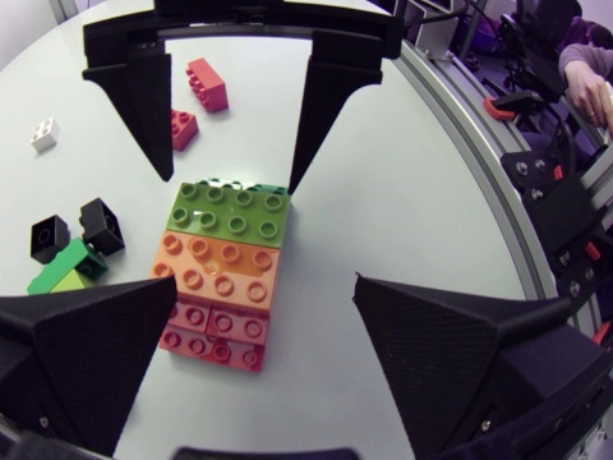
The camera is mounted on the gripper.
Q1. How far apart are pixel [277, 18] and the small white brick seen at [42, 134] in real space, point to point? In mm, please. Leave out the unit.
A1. 304

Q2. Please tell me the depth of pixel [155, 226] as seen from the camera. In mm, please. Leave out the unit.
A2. 201

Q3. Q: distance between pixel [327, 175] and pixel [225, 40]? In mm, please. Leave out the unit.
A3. 271

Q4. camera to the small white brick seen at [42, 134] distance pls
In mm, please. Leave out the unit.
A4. 210

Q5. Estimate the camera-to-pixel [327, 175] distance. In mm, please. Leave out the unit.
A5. 237

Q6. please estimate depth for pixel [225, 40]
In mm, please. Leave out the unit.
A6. 332

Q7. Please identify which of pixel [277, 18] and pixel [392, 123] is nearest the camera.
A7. pixel [277, 18]

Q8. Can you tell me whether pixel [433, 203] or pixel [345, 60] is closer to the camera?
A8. pixel [345, 60]

